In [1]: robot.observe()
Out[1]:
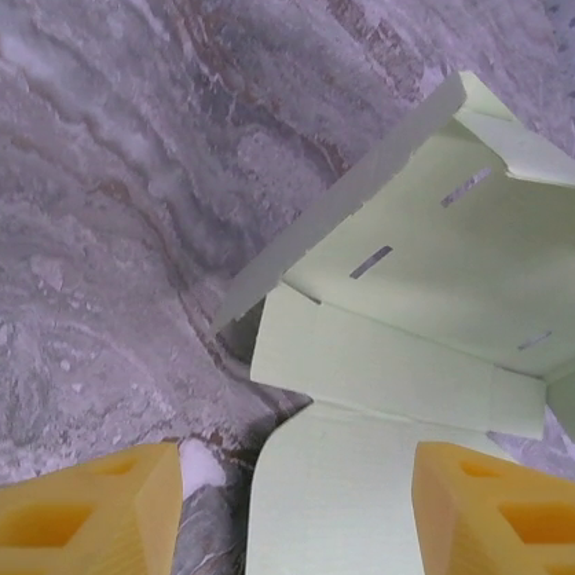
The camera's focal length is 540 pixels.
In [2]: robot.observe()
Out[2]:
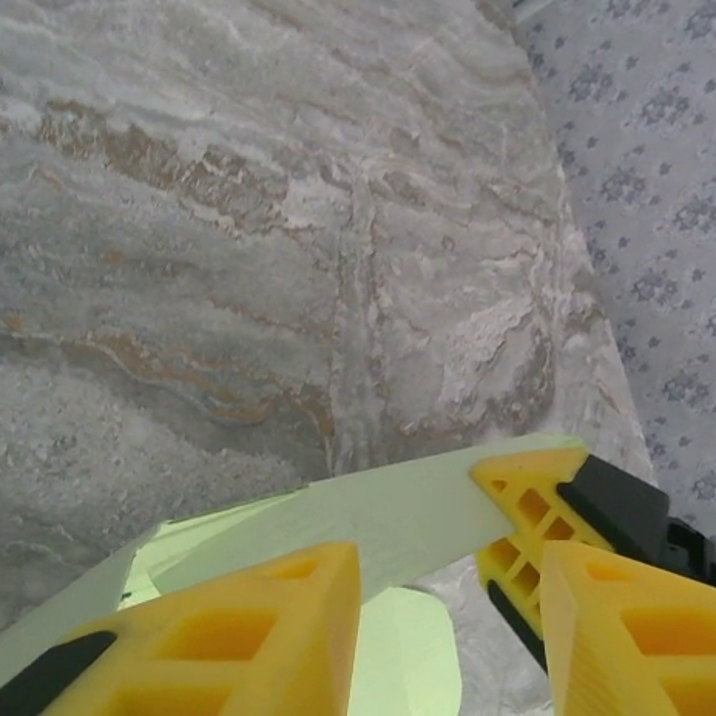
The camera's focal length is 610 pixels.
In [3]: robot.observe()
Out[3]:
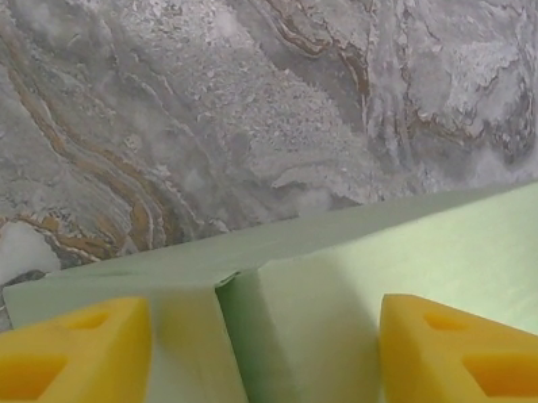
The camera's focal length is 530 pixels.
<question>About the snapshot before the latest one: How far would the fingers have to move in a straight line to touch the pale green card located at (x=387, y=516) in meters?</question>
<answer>Roughly 0.079 m.</answer>
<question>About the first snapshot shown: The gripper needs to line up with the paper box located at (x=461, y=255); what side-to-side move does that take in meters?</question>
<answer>Estimate: 0.064 m to the right.</answer>
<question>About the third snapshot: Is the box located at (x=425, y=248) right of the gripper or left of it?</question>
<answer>Confirmed: right.</answer>
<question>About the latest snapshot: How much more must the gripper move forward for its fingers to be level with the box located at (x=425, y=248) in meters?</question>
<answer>Around 0.022 m forward.</answer>
